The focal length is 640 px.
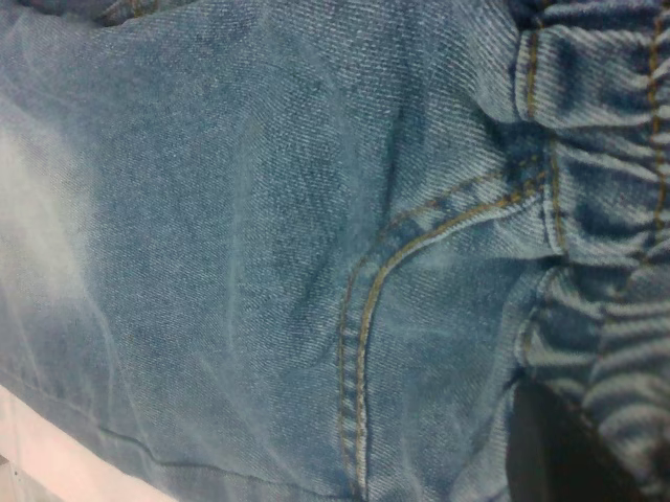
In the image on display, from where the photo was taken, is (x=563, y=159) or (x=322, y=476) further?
(x=322, y=476)

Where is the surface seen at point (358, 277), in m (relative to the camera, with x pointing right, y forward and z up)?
(0.008, 0.167, -0.006)

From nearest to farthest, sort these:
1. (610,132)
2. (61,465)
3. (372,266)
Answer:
1. (610,132)
2. (372,266)
3. (61,465)

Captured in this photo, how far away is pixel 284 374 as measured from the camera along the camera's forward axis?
19.0 cm

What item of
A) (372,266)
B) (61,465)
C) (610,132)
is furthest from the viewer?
(61,465)

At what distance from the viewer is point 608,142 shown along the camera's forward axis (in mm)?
117

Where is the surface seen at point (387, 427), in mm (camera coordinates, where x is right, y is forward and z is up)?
(16, 173, -46)

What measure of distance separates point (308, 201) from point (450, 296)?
4.6 cm

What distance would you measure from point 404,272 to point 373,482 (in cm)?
6.5

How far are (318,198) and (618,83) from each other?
0.08m

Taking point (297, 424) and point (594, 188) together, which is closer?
point (594, 188)

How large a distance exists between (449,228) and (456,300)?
0.73 inches

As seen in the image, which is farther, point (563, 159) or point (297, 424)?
point (297, 424)

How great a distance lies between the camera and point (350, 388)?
0.18m

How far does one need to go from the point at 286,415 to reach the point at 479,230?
0.09m

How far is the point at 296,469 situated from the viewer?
0.20 meters

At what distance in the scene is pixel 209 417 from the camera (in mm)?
228

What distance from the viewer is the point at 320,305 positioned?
177 mm

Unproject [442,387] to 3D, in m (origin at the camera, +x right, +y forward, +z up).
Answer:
(0.028, 0.159, -0.033)

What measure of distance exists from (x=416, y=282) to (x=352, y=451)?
5.9 centimetres

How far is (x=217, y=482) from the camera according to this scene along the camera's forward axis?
24.1 cm

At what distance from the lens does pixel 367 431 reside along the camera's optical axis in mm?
178

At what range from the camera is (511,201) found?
5.10 inches
